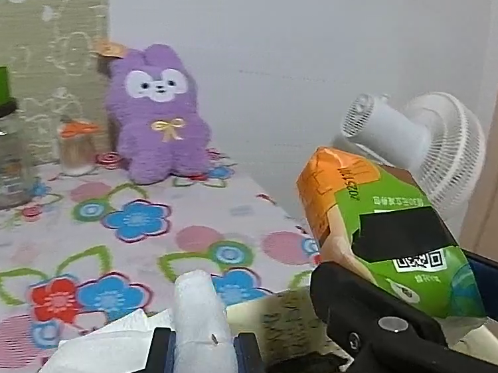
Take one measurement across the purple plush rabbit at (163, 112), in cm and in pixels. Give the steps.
True size ≈ 11.6 cm
Endpoints: (119, 125), (197, 103)
Size in pixels = √((197 - 119)² + (125 - 103)²) = 81 px
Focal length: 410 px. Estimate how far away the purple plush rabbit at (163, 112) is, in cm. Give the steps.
Depth = focal length · true size / size in pixels = 410 · 11.6 / 81 = 58.7 cm
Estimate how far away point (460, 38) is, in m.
0.790
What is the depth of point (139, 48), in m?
0.604
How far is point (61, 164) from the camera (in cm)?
59.4
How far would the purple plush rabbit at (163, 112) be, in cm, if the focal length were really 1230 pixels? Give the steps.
Depth = focal length · true size / size in pixels = 1230 · 11.6 / 81 = 176.1 cm
